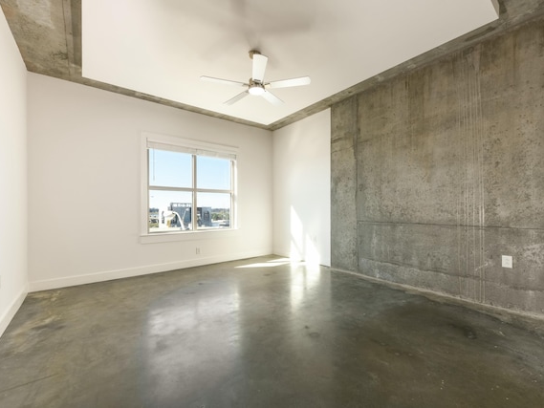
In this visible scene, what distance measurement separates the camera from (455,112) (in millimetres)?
3099

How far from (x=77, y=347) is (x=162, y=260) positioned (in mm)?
2497

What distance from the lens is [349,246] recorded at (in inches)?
172

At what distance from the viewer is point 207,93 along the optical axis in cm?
395

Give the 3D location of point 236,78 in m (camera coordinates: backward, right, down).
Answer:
(-3.50, -0.50, -1.81)

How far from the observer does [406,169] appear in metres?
3.59

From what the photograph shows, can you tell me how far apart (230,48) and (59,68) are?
2.61m

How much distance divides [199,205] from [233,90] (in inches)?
97.0

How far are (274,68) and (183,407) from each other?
3.55 metres

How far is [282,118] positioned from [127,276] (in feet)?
13.8

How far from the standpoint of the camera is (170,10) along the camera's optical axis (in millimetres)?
2317

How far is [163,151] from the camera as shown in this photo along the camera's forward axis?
473 cm

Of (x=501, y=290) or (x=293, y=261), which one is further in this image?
(x=293, y=261)

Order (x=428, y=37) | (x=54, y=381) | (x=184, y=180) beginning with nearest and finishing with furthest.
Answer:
(x=54, y=381) < (x=428, y=37) < (x=184, y=180)

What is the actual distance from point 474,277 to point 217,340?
10.3ft

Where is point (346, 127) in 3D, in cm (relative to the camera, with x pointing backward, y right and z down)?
(-444, 140, -142)

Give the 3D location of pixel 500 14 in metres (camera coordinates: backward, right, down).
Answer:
(-2.44, 2.40, -1.98)

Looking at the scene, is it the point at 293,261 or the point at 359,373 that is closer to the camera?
the point at 359,373

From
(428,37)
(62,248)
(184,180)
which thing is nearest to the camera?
(428,37)

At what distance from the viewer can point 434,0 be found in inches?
83.0

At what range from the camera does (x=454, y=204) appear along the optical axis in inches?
122

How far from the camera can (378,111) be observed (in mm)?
3934

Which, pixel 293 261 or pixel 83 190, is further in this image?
pixel 293 261
